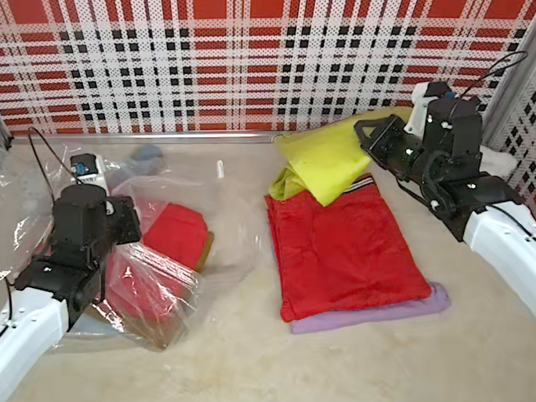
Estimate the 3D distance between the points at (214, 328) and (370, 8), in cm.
70.1
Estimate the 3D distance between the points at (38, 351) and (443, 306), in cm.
73.0
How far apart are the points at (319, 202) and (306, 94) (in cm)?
47.8
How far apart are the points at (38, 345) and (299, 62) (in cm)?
83.5
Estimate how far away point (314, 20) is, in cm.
105.3
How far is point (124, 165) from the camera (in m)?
1.051
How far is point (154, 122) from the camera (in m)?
1.276
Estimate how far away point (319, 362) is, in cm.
89.4
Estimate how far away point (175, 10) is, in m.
1.026
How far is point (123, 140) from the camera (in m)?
1.310
